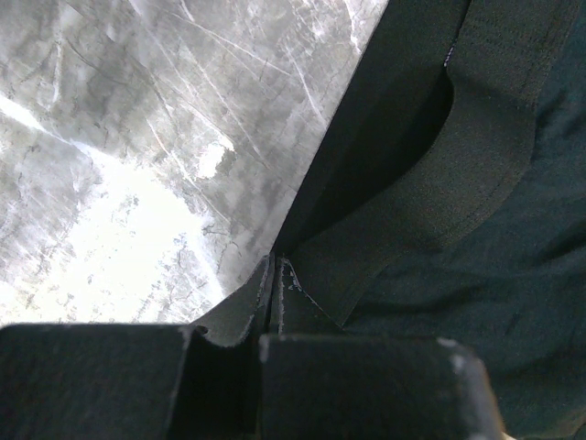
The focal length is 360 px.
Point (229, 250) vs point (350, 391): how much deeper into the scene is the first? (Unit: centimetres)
12.1 centimetres
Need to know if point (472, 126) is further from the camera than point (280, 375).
yes
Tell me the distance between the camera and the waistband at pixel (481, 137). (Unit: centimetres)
14.1 centimetres
